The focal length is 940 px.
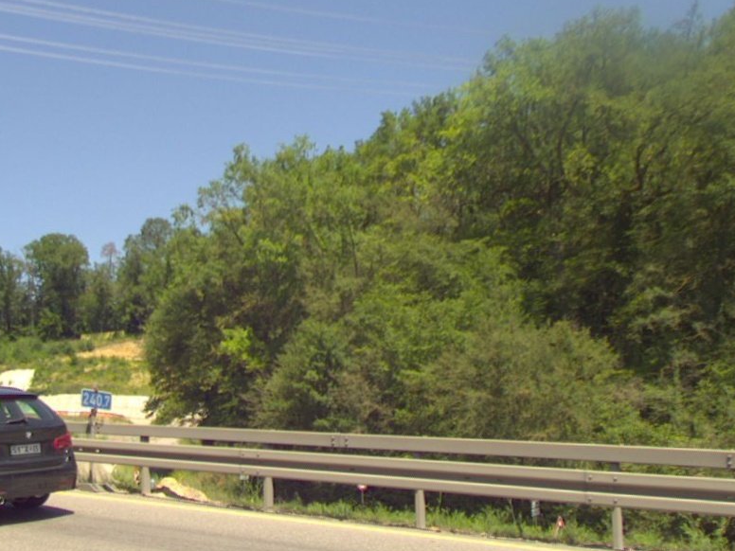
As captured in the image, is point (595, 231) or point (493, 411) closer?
point (493, 411)

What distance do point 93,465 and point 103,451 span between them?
6.4 inches

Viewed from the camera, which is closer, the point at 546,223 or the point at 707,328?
the point at 707,328

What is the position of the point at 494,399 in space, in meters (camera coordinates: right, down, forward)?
(5.68, 5.56, 45.14)

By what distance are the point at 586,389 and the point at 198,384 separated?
33.5 m

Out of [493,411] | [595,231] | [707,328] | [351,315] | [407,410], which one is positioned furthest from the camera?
[595,231]

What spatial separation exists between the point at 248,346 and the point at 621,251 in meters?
23.7

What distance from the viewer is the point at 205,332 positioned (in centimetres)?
7444

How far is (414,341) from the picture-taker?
47.8 m

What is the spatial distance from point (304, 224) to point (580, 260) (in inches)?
653

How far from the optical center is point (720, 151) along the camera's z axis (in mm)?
50131

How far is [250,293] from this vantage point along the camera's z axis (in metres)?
74.1

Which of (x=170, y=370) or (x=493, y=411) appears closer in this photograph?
(x=493, y=411)

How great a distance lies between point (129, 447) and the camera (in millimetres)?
8924

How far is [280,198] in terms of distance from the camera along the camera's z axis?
195 feet

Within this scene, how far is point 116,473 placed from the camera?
874 cm

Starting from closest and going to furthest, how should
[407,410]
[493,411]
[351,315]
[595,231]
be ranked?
[493,411], [407,410], [351,315], [595,231]

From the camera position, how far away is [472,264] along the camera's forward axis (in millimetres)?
54218

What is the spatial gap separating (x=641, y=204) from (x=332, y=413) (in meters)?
21.7

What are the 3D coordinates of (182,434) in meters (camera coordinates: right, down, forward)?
(-2.36, 1.96, 11.84)

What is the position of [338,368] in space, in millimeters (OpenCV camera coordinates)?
(-1625, 4983, 52407)

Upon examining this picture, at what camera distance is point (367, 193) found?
6987 cm

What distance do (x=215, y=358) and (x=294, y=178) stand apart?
47.8ft
